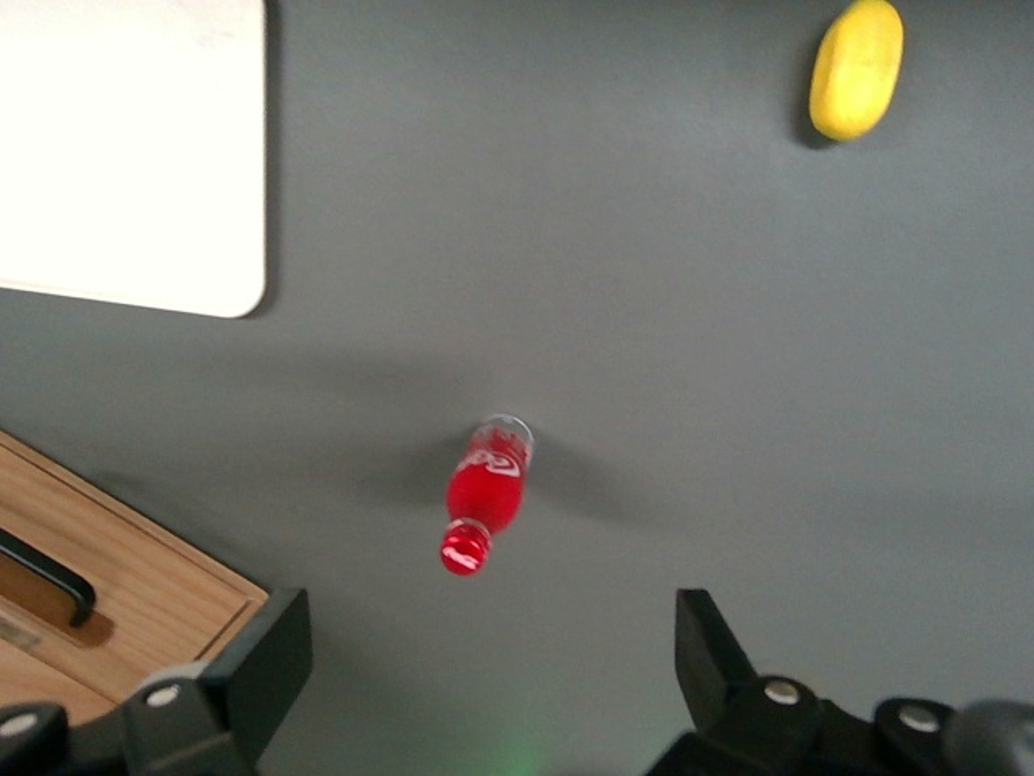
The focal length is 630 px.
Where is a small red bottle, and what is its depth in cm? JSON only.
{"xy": [483, 492], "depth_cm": 41.6}
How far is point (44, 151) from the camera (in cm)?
50.4
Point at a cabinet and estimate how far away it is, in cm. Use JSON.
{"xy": [146, 592], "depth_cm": 52.6}
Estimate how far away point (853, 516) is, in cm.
54.5
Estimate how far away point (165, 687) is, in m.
0.108
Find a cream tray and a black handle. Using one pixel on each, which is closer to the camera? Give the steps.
Cream tray: at (130, 160), depth: about 50.2 cm
Black handle: at (54, 577), depth: about 45.6 cm
Compare the depths: 45.6 < 50.2
Closer: black handle
